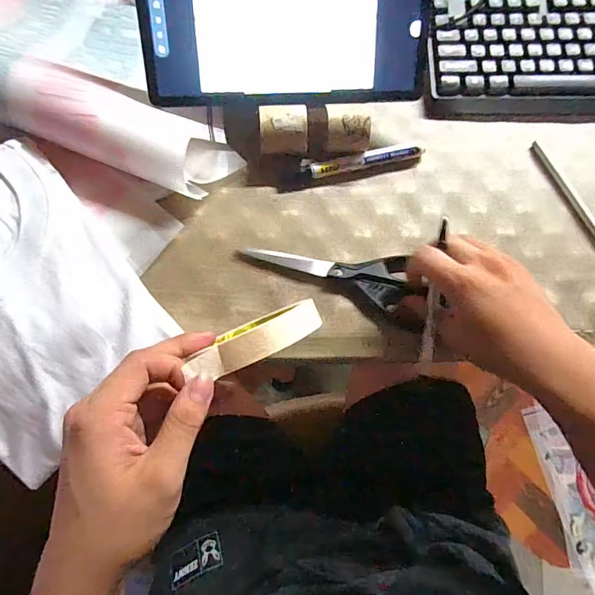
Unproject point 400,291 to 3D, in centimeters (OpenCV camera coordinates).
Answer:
(8.8, -0.6, 37.3)

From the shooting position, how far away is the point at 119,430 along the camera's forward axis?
213 millimetres

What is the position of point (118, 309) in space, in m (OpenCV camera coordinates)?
(-0.147, 0.009, 0.347)

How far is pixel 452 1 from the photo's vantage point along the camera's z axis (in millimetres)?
458

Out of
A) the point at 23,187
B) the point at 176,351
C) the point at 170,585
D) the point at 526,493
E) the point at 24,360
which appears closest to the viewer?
the point at 176,351

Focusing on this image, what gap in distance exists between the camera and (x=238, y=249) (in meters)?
0.387

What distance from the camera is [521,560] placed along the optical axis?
1037 millimetres

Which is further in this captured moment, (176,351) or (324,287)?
(324,287)

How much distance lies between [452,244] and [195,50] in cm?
27.6

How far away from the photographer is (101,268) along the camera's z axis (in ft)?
1.169

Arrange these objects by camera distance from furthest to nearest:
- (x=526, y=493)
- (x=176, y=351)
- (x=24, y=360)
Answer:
(x=526, y=493)
(x=24, y=360)
(x=176, y=351)

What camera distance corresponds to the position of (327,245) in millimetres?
392

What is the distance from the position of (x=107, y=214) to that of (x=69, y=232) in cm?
3.5

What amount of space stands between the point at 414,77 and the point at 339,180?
11.3cm

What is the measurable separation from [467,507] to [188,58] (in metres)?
0.577

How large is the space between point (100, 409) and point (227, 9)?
34.2cm

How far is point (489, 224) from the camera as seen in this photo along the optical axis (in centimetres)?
40.9

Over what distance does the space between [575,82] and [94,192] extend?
0.479 metres

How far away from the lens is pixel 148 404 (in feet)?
0.851

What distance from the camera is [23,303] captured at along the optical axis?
346 millimetres

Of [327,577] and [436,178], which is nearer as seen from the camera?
[327,577]

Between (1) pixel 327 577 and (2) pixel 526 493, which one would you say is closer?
(1) pixel 327 577

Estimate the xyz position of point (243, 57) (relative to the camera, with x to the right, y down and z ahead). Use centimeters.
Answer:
(-5.0, -21.7, 37.9)
